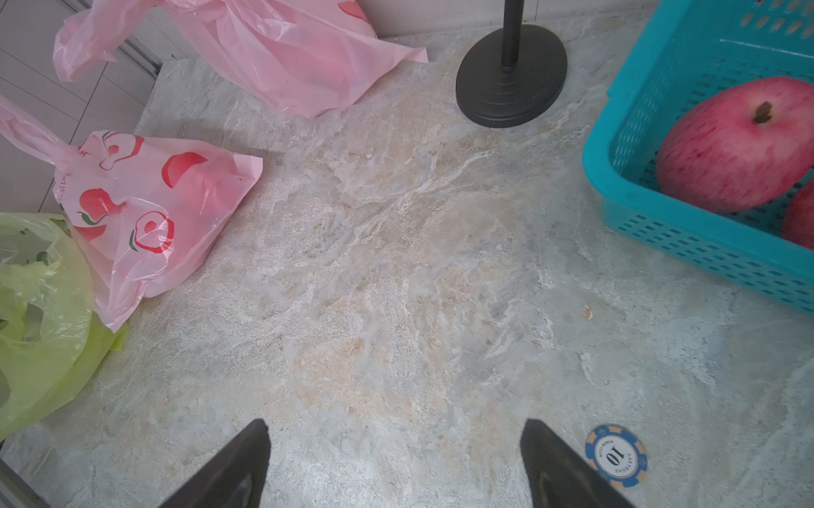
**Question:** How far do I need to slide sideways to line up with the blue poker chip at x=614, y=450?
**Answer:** right by 17.3 centimeters

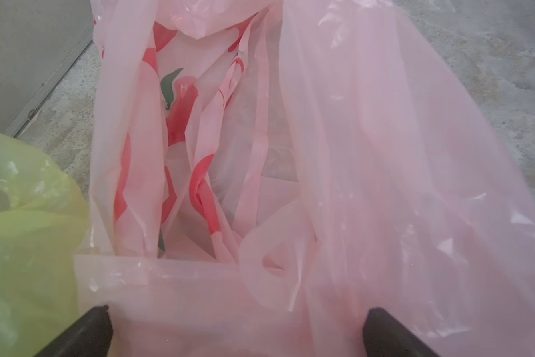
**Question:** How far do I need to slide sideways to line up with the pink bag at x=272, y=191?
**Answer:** right by 2.0 centimeters

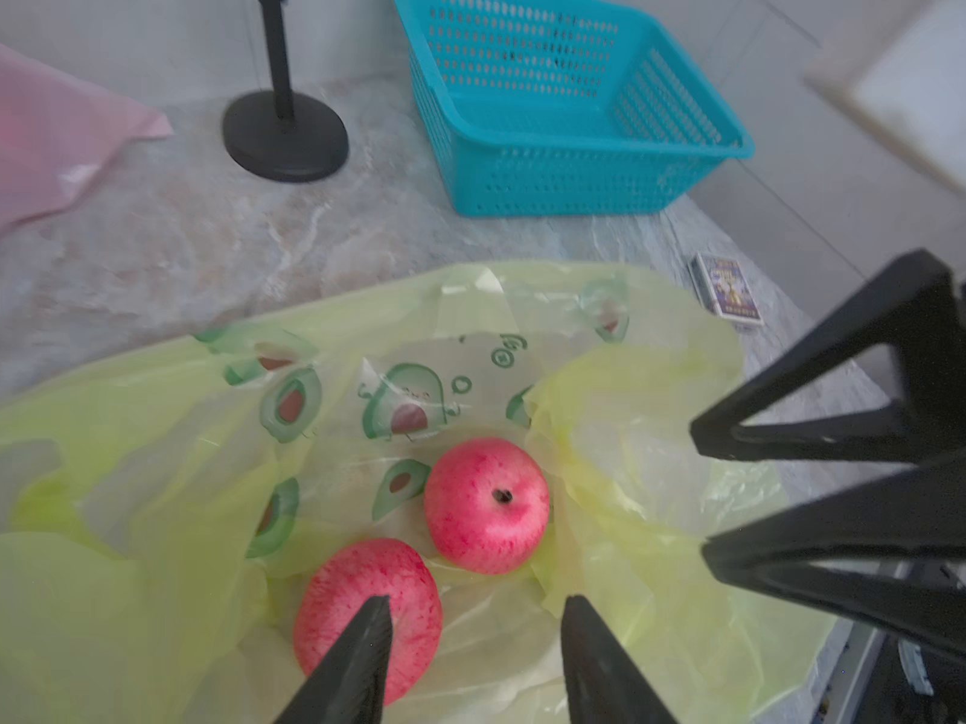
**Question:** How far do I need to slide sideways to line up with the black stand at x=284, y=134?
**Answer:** left by 18.4 centimeters

